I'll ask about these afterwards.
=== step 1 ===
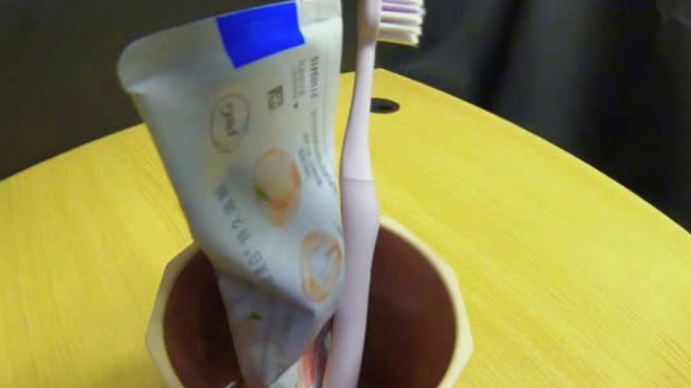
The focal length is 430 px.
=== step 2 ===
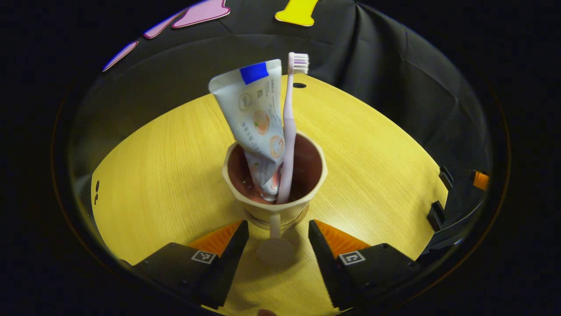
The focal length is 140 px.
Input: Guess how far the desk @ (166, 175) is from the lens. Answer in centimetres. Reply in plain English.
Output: Roughly 19.9 cm.
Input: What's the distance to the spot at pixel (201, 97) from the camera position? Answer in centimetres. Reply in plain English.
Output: It's 35.6 cm away.
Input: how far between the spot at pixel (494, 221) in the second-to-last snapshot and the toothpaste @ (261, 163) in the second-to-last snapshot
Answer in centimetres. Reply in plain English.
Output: My estimate is 29.1 cm.
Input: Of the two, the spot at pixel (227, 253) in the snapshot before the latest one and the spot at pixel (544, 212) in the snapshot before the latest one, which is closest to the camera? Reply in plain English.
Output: The spot at pixel (227, 253) in the snapshot before the latest one is nearer the lens.
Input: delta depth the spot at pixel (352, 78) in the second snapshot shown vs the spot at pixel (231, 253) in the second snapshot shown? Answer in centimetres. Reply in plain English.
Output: 45.0 cm behind.
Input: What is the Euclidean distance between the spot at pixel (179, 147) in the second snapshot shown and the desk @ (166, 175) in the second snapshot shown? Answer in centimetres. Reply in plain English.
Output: 7.4 cm or so.
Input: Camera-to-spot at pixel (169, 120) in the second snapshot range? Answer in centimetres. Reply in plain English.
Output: About 29.4 cm from the camera.
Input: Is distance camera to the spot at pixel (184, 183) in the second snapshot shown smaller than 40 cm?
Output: yes
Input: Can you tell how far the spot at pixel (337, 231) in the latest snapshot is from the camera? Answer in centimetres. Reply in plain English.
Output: Its depth is about 11.0 cm.
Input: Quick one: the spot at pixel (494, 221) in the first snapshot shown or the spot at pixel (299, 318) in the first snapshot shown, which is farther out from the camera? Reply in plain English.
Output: The spot at pixel (494, 221) in the first snapshot shown.
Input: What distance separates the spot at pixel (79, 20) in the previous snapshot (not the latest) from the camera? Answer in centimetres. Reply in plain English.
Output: Its depth is about 31.6 cm.
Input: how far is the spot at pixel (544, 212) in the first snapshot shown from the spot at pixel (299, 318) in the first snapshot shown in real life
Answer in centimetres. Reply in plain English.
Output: They're about 31.9 cm apart.
